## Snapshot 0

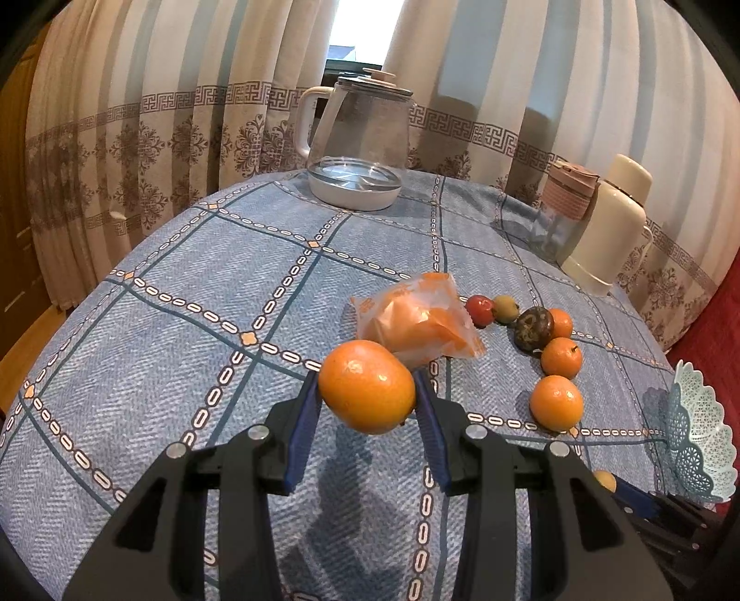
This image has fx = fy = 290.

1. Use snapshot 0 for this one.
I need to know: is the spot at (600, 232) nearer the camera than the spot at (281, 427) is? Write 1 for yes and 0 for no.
0
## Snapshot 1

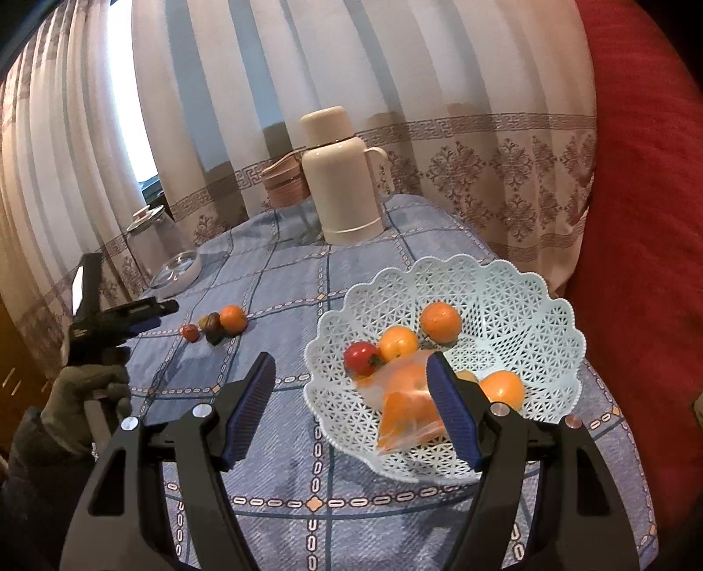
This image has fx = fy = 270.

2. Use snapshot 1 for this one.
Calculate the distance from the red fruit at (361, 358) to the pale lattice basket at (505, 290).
That's roughly 15.1 centimetres.
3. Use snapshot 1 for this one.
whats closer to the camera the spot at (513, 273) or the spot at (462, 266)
Closer: the spot at (513, 273)
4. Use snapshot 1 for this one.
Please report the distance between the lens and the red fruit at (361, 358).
About 21.5 centimetres from the camera.
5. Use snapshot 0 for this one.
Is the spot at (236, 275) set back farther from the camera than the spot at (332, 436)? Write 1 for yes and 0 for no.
1
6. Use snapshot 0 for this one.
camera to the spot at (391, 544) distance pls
9.8 centimetres.
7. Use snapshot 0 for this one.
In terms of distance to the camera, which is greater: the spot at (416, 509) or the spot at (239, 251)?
I'd go with the spot at (239, 251).
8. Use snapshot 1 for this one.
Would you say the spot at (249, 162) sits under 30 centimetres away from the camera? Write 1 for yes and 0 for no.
0
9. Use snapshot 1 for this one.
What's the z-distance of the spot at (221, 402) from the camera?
About 8.0 centimetres from the camera.
